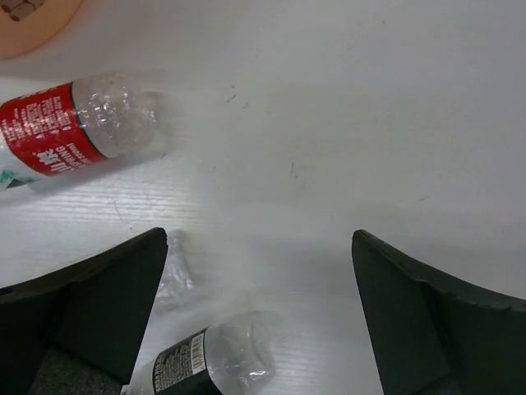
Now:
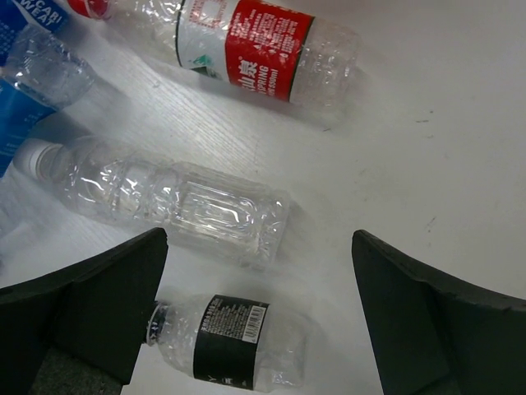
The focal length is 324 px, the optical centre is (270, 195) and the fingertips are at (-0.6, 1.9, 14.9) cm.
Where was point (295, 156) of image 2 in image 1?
[152, 194]
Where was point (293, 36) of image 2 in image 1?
[63, 109]
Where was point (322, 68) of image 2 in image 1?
[105, 117]
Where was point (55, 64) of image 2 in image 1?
out of view
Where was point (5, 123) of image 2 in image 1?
out of view
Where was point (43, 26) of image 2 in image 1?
out of view
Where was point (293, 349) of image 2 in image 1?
[243, 346]
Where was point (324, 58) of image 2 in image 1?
[100, 108]
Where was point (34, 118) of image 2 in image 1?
out of view
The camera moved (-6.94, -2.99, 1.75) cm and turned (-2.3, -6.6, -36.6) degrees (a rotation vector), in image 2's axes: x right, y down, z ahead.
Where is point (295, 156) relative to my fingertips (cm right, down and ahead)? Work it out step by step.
Same point in image 1: (152, 194)
Lens distortion: small
Without the rotation = (152, 194) rotated by (2.3, 6.6, 36.6) degrees = (217, 125)
Disparity in x = 217 - 295 = -78 px
Pixels from centre = 217 - 270 = -53 px
Depth = (focal length * move right - pixels from centre * move ahead) / disparity = (324 * (-6.94) - (-53) * 1.75) / (-78) = (-2248.56 - (-92.75)) / (-78) = -2155.81 / (-78) = 27.6 cm
Right of the camera = (x - centre x) * depth / focal length = (295 - 270) * 27.6 / 324 = 2.1 cm
Down from the camera = (y - centre y) * depth / focal length = (156 - 195) * 27.6 / 324 = -3.3 cm
From the fingertips = (right, down, depth) - fingertips = (2.1, -3.3, 27.6) - (-0.6, 1.9, 14.9) = (2.7, -5.2, 12.7) cm
Between the fingers? no
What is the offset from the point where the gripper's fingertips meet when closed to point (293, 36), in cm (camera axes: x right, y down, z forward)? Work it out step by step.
Same point in image 1: (63, 109)
Lens distortion: small
Without the rotation = (63, 109) rotated by (2.3, 6.6, 36.6) degrees = (197, 8)
Disparity in x = 197 - 293 = -96 px
Pixels from centre = 197 - 270 = -73 px
Depth = (focal length * move right - pixels from centre * move ahead) / disparity = (324 * (-6.94) - (-73) * 1.75) / (-96) = (-2248.56 - (-127.75)) / (-96) = -2120.81 / (-96) = 22.1 cm
Right of the camera = (x - centre x) * depth / focal length = (293 - 270) * 22.1 / 324 = 1.6 cm
Down from the camera = (y - centre y) * depth / focal length = (36 - 195) * 22.1 / 324 = -10.8 cm
From the fingertips = (right, down, depth) - fingertips = (1.6, -10.8, 22.1) - (-0.6, 1.9, 14.9) = (2.2, -12.7, 7.2) cm
Between the fingers? no
